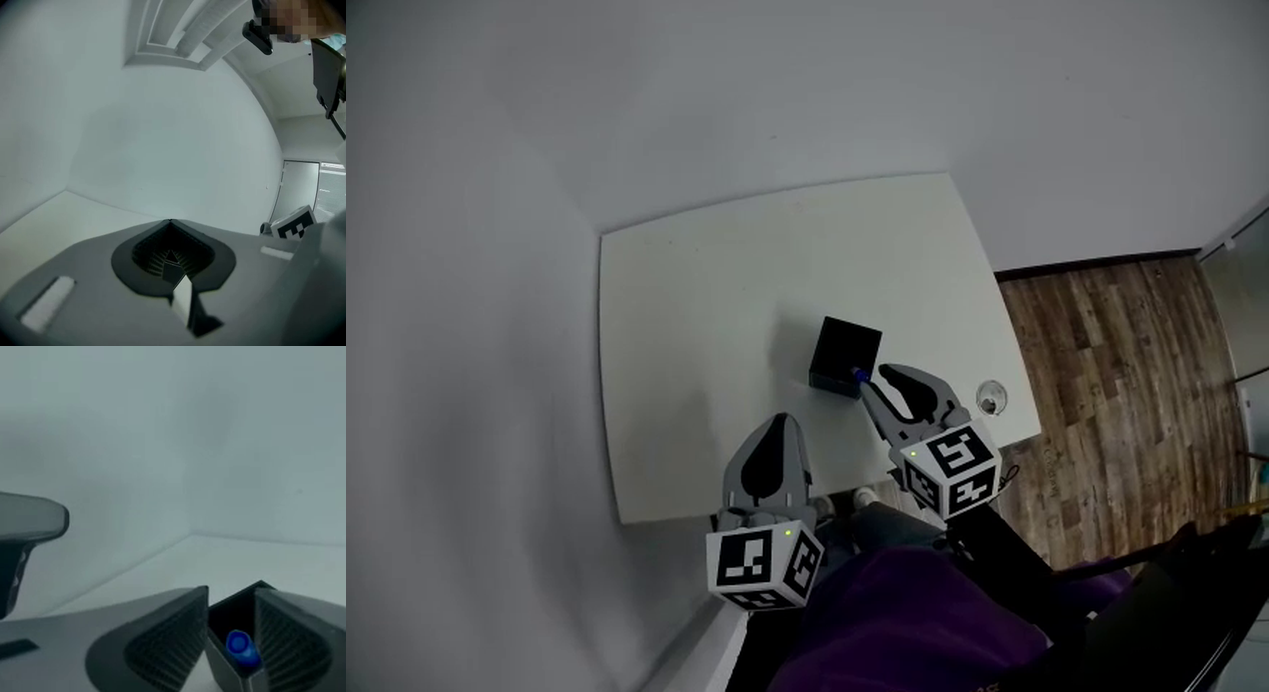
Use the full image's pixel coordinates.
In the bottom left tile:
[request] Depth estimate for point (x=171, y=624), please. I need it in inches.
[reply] 3.3 inches.
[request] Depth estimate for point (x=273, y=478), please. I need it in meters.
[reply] I'd estimate 0.485 meters.
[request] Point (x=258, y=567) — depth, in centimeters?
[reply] It's about 44.7 centimeters away.
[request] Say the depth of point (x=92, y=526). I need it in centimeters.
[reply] 55.6 centimeters from the camera.
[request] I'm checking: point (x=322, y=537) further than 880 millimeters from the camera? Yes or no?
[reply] No.
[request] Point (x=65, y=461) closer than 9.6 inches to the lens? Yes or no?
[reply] No.
